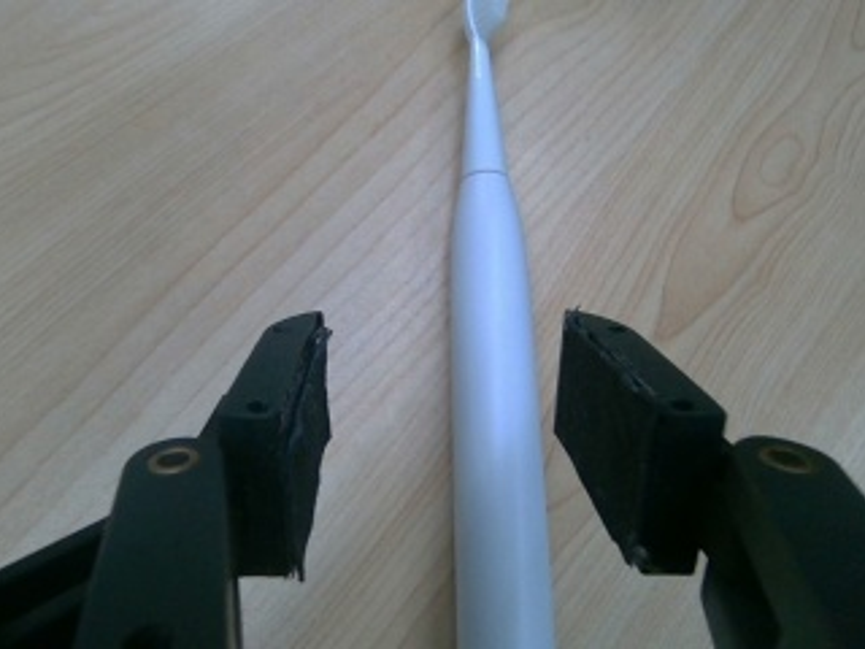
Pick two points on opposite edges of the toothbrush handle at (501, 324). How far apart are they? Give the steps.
Real size ≈ 2.3 cm
Endpoints: (452, 326), (531, 323)
Size in pixels = sqrt((531 - 452)^2 + (326 - 323)^2) = 79 px
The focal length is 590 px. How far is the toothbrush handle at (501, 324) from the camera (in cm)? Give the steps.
Depth = focal length * real size / size in pixels = 590 * 2.3 / 79 = 17.2 cm
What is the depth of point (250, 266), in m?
0.193
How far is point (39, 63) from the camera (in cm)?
21.3
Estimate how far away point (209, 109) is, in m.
0.210
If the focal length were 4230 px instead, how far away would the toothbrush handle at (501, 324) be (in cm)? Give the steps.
Depth = focal length * real size / size in pixels = 4230 * 2.3 / 79 = 123.2 cm
